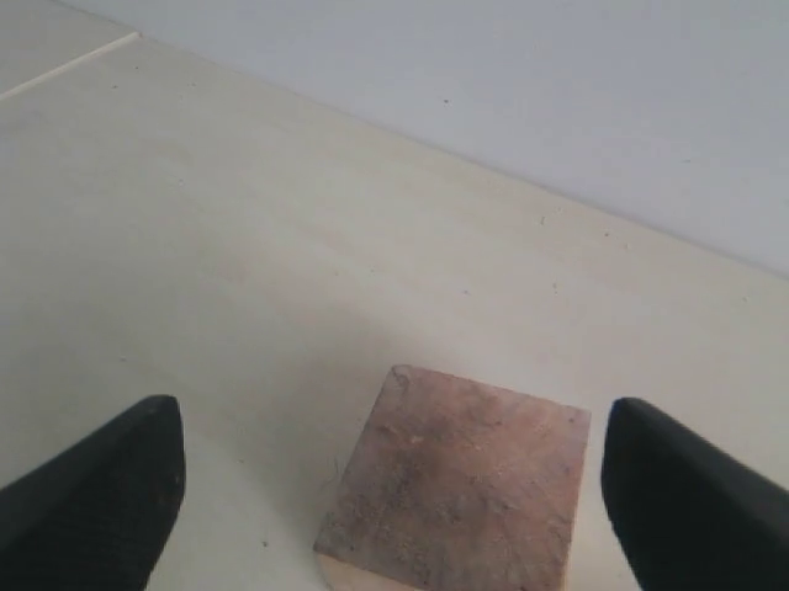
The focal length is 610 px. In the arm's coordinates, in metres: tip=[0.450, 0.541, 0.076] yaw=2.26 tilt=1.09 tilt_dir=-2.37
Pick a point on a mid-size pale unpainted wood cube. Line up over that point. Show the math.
Mid-size pale unpainted wood cube: at (456, 482)
Going straight down, the gripper lands at: (413, 514)
Error right in the image ≈ 0.011 m
Error up in the image ≈ 0.007 m
Image right, in the arm's axes = (cos(yaw), sin(yaw)) = (cos(2.26), sin(2.26)) = (-0.636, 0.772)
Image up, in the arm's axes = (-sin(yaw), cos(yaw)) = (-0.772, -0.636)
Move = error right * image right + error up * image up = 0.011 * (-0.636, 0.772) + 0.007 * (-0.772, -0.636) = (-0.012, 0.004) m
Target = tip + move = (0.450, 0.541) + (-0.012, 0.004) = (0.438, 0.545) m
Length of the move = sqrt((-0.012)^2 + 0.004^2) = 0.013 m
Lined up to begin with (within 0.02 m)? 0.013 < 0.02, so yes
